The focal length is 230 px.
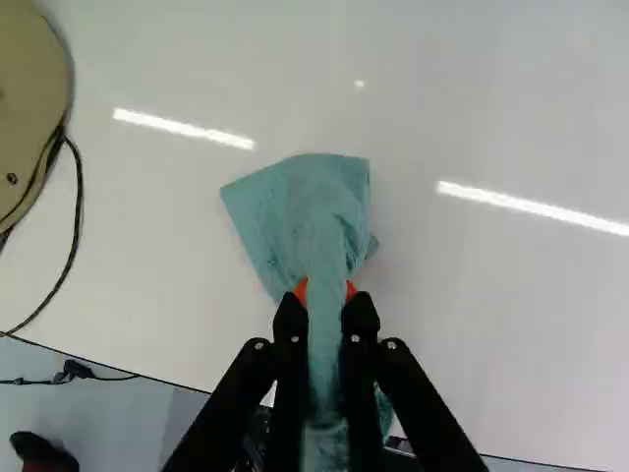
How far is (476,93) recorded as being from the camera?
242mm

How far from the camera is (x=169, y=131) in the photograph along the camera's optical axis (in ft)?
0.821

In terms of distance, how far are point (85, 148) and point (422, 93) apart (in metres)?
0.372

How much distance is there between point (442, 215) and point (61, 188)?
41.0cm

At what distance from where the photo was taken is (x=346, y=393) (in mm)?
99

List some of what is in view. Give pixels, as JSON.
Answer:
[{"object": "green towel", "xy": [304, 210]}]

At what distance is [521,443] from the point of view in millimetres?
214

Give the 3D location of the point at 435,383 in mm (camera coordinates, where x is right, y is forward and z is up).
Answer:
(108, 221, -131)

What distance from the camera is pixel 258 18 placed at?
0.843 ft

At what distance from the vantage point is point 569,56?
24.3 cm

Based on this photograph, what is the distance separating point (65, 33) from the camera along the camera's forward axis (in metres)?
0.266

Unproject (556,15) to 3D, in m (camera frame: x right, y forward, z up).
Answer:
(0.270, 0.247, 0.265)

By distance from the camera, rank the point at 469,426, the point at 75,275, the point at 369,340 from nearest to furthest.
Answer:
the point at 369,340 < the point at 469,426 < the point at 75,275

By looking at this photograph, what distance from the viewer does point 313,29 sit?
9.99 inches

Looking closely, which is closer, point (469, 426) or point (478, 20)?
point (469, 426)

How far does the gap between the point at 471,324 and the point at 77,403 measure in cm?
158.5

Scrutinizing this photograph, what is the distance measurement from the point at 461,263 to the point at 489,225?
0.157 feet

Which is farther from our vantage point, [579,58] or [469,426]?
[579,58]
